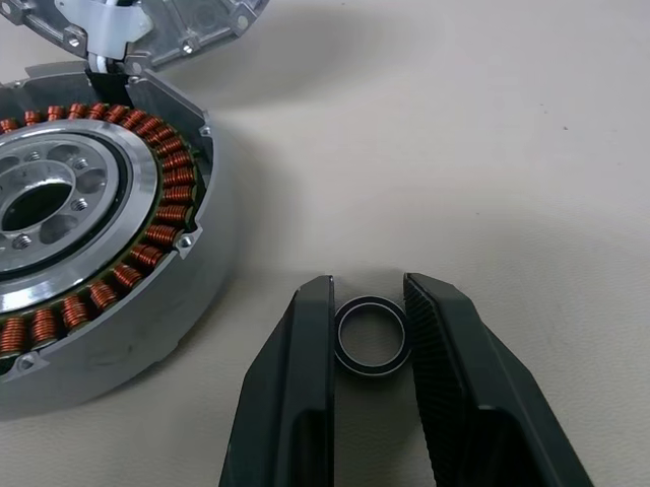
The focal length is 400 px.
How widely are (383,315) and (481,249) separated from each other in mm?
34

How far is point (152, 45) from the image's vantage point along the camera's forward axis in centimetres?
11.1

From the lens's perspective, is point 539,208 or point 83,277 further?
point 539,208

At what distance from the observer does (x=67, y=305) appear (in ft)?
0.268

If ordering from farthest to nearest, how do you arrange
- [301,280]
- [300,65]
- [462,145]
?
[300,65], [462,145], [301,280]

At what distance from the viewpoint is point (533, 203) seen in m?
0.118

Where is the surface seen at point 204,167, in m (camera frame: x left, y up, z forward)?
(0.031, 0.020, 0.107)

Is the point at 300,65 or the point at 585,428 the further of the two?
the point at 300,65

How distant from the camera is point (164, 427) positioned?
0.087 metres

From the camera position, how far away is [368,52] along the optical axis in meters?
0.158

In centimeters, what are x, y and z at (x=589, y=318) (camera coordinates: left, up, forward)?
(-6.7, -1.8, 9.9)

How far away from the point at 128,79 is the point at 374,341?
10.1 cm

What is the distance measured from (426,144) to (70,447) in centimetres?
12.5

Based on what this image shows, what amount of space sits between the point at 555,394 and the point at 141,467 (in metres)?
0.091

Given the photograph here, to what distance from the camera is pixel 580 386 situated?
0.090 meters

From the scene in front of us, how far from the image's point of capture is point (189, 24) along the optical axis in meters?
0.109

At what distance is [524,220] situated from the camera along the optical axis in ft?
0.375

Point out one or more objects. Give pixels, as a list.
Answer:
- small dark ring (373, 336)
